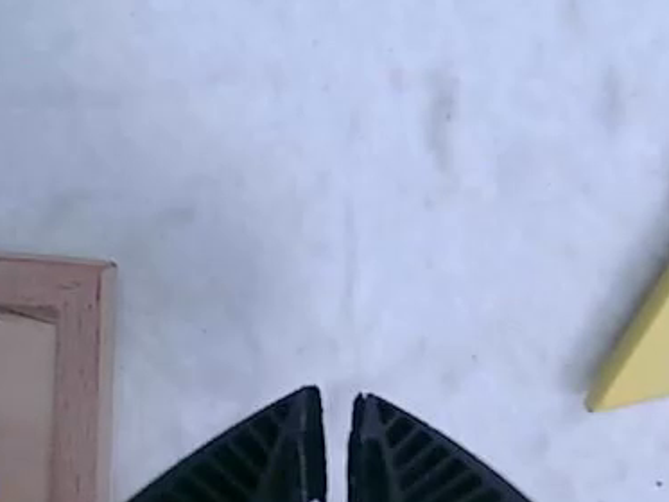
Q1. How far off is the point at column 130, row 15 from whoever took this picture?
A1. 16.4 cm or so.

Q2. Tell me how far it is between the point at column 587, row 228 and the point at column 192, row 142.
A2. Roughly 8.0 cm in a straight line.

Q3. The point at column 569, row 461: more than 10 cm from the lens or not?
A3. Yep

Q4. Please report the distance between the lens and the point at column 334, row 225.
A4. It's roughly 16.3 cm from the lens.

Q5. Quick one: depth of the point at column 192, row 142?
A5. Its depth is about 16.6 cm.

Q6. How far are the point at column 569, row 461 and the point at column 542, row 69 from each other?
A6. About 7.8 cm apart.

